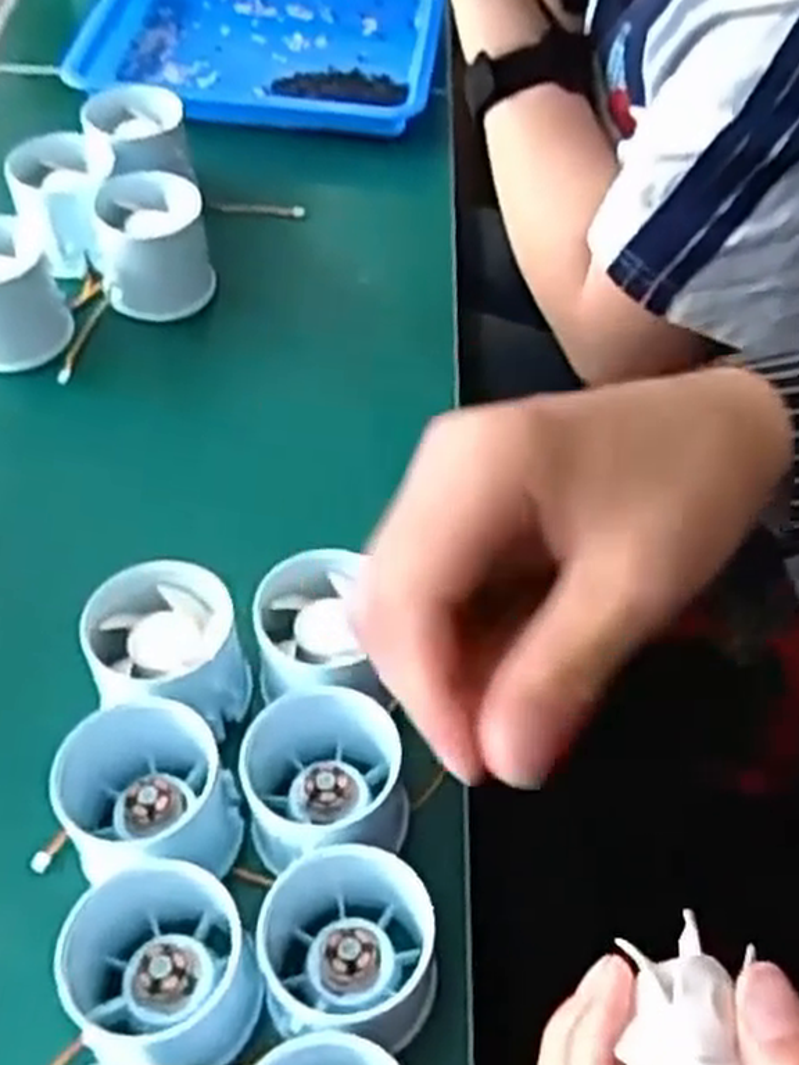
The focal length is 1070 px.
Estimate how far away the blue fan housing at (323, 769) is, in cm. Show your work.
Endpoints: (279, 697), (278, 875)
True size ≈ 6.0 cm
Size in the image = sqrt((279 - 278)^2 + (875 - 697)^2) = 178 px
Distance = focal length * true size / size in the image = 1070 * 6.0 / 178 = 36.1 cm
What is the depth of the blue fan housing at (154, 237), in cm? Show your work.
Endpoints: (154, 170), (154, 322)
True size ≈ 7.6 cm
Size in the image = 322 - 170 = 152 px
Distance = focal length * true size / size in the image = 1070 * 7.6 / 152 = 53.5 cm
